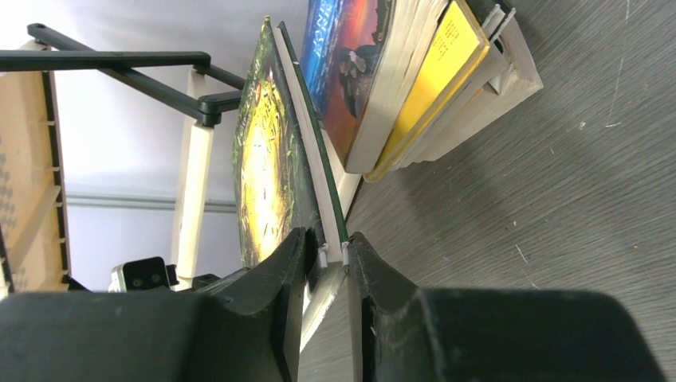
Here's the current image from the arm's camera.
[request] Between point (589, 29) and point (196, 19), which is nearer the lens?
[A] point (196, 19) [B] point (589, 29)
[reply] [B] point (589, 29)
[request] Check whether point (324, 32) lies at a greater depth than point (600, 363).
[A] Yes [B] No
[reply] [A] Yes
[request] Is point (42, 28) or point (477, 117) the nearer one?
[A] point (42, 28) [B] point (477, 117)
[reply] [B] point (477, 117)
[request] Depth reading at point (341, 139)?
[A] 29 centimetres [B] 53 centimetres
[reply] [A] 29 centimetres
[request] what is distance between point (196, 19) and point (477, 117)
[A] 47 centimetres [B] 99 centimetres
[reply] [A] 47 centimetres
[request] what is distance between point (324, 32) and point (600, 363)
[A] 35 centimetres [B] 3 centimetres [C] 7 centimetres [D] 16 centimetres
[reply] [A] 35 centimetres
